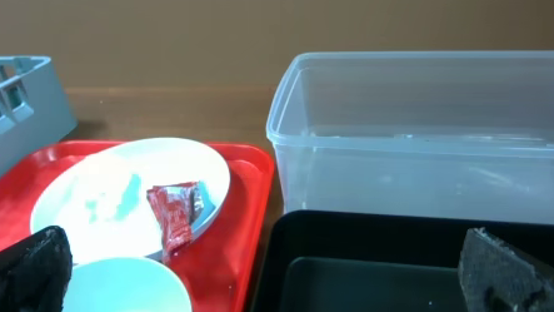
Q: How far above or below the gripper's pointing line is the black tray at (x=370, y=275) in the wrist camera image?
[A] down by 17.5cm
[B] up by 17.5cm
A: [A]
Q: How far must I push the gripper forward so the fingertips line up with the black tray at (x=370, y=275)?
[A] 31.2cm
[B] 15.0cm
[C] 135.2cm
[D] 64.9cm
A: [B]
Q: how far sideways is the black tray at (x=370, y=275) from the tool tip
[A] left by 7.8cm
[B] right by 7.8cm
A: [B]
